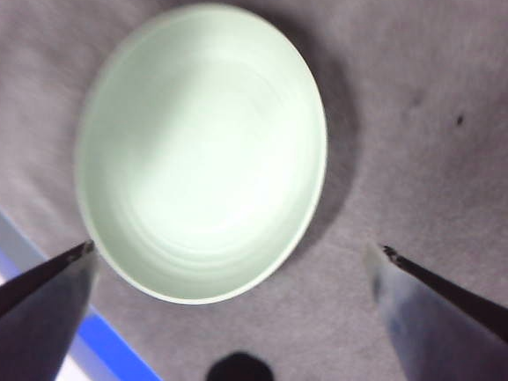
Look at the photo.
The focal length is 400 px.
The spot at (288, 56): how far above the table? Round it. Approximately 0.02 m.
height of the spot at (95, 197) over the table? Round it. Approximately 0.02 m.
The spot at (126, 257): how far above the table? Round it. Approximately 0.02 m.
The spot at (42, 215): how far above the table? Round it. Approximately 0.00 m.
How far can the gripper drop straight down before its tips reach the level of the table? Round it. Approximately 0.12 m.
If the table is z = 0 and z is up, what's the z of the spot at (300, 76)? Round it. Approximately 0.02 m.
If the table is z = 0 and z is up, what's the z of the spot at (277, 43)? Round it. Approximately 0.02 m.
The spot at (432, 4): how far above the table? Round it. Approximately 0.00 m.
